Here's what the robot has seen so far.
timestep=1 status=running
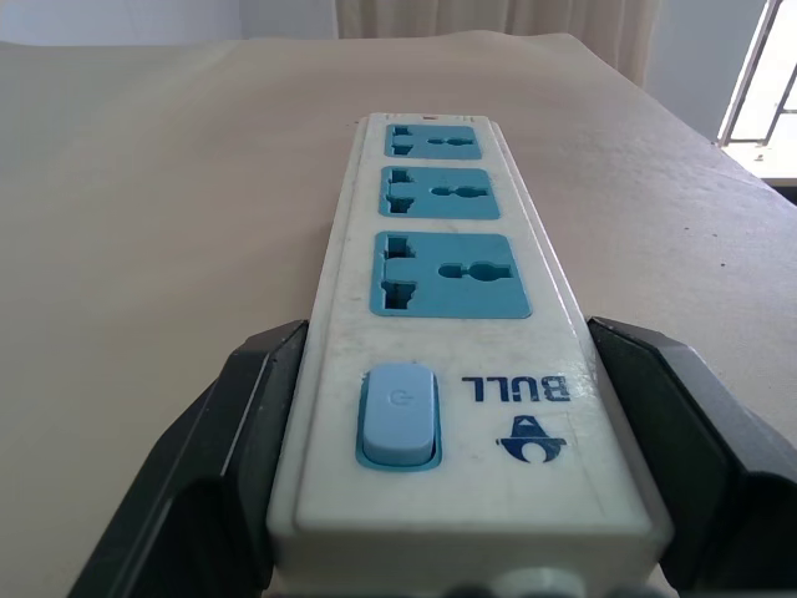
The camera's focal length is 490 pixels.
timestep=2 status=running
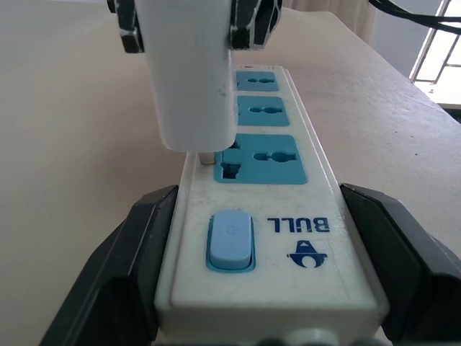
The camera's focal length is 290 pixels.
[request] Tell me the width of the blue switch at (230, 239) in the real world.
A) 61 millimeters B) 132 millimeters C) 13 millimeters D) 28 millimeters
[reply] C)
